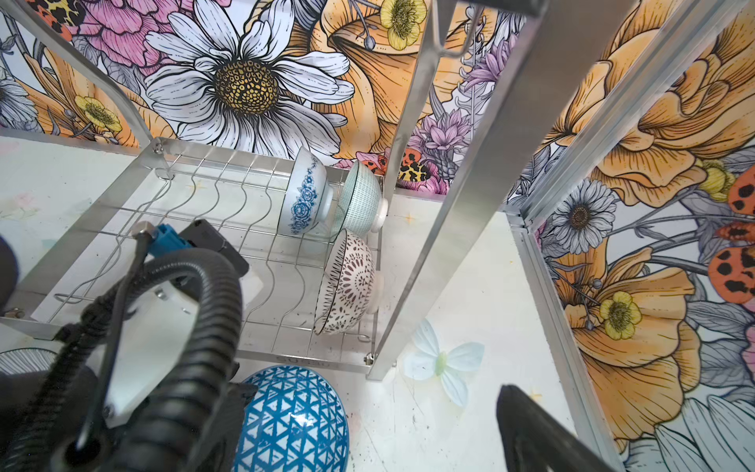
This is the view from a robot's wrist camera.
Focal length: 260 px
Q: What side-to-side motion aligns the claw with the blue floral bowl at column 304, row 196? No need to be exact.
A: The sideways correction needed to align the end effector with the blue floral bowl at column 304, row 196 is 3 in left.
Q: Given the gripper's current pointing direction, how far ahead of the fingertips is the blue floral bowl at column 304, row 196? No need to be exact.
A: In the pointing direction, the distance still to close between the jaws and the blue floral bowl at column 304, row 196 is 10 in.
